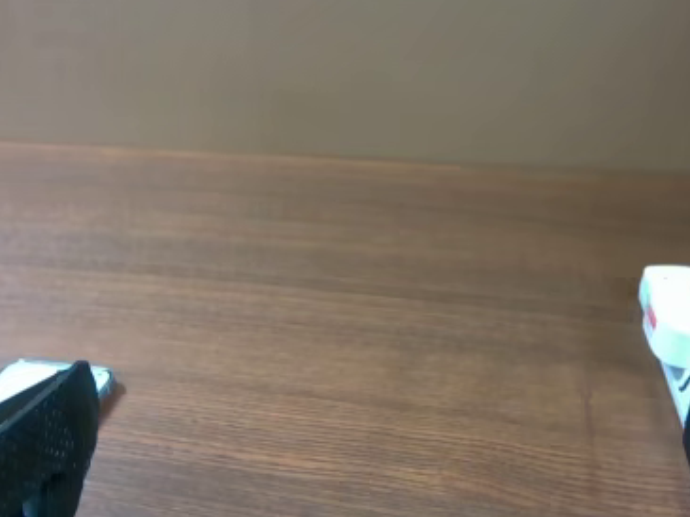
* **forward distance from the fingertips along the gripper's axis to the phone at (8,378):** 19.6 centimeters
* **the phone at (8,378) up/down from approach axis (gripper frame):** Down by 17.8 centimeters
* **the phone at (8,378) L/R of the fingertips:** Left
